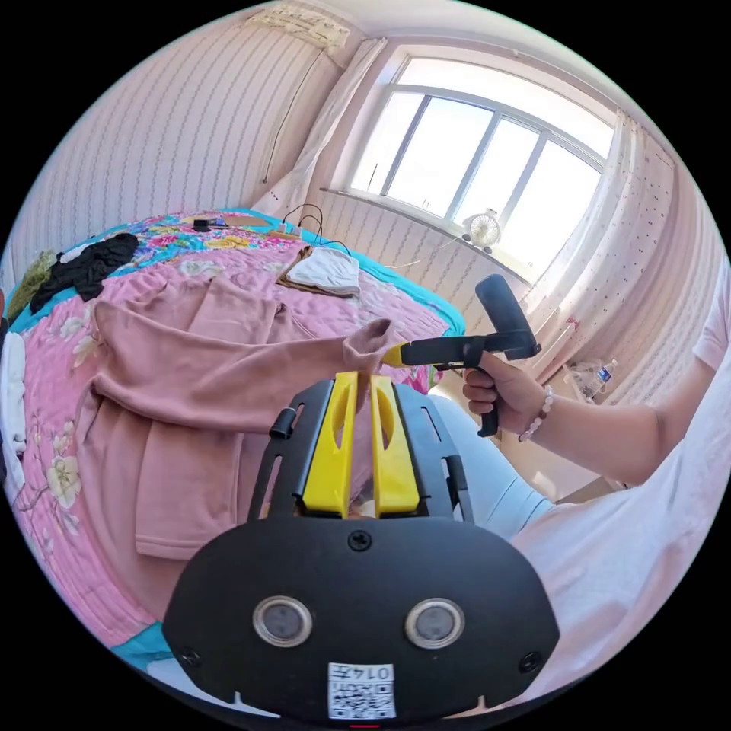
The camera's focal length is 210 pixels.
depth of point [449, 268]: 1.47 m.
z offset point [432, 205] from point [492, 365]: 1.24 m.
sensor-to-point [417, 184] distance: 1.40 m.
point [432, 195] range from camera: 1.39 m.
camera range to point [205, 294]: 0.44 m.
